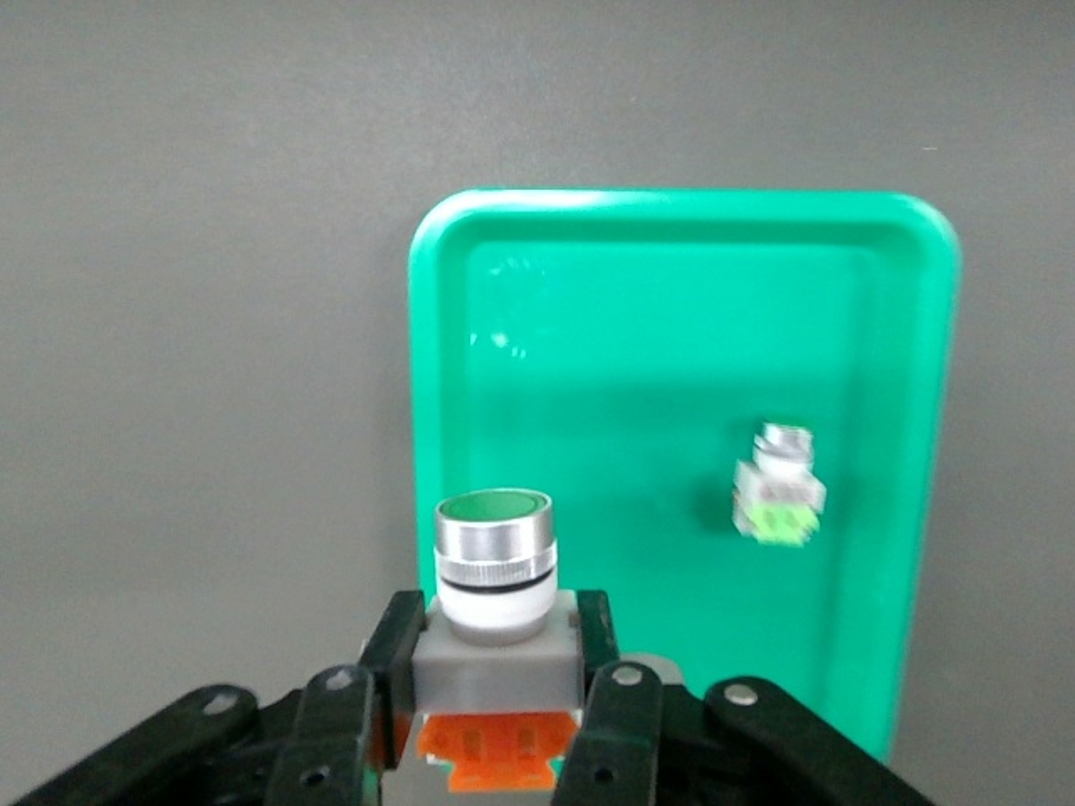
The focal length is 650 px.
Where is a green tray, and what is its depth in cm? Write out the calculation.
Location: (610, 340)
Opposite edges: (414, 411), (930, 481)
Size in pixels = √((930 - 414)² + (481 - 411)²) = 521 px
Physical size ≈ 26.7 cm
Distance = focal length × physical size / size in pixels = 650 × 26.7 / 521 = 33.3 cm
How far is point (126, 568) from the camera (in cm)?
38.8
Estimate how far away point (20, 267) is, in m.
0.350
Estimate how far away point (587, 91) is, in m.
0.324
